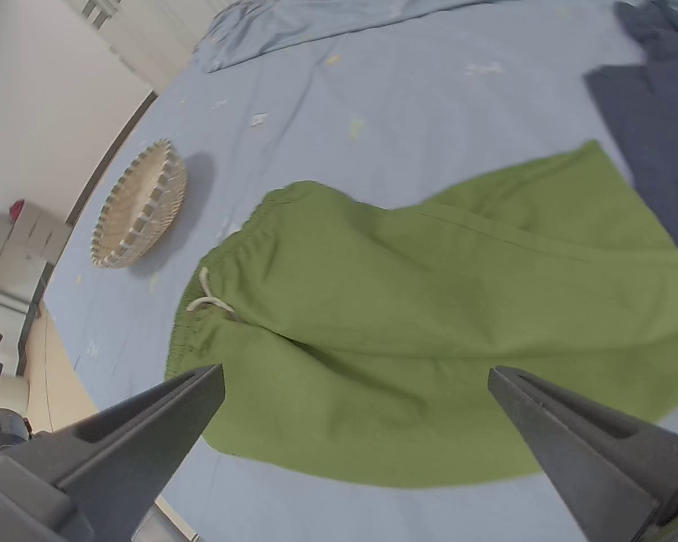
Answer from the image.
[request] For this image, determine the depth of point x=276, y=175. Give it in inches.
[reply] About 16.2 in.
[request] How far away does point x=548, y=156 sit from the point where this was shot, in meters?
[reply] About 0.242 m.
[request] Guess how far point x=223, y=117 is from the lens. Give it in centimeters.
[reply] About 58.2 cm.
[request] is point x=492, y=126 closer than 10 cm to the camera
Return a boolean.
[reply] False
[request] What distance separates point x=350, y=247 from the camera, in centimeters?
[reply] About 25.7 cm.
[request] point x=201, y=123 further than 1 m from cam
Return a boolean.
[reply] False
